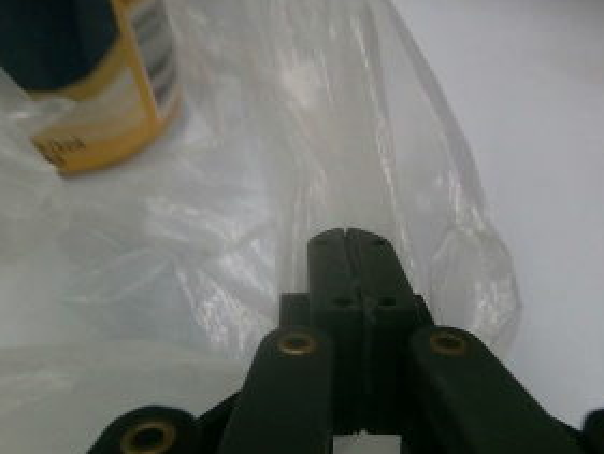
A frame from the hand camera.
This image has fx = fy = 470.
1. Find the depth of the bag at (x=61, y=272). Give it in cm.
Approximately 11.2 centimeters.
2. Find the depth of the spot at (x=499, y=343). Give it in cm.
Looks like 10.6 centimeters.
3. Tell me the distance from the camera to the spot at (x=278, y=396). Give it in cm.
The camera is 6.1 centimeters from the spot at (x=278, y=396).
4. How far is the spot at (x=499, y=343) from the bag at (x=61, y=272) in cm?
approx 10.5 centimeters
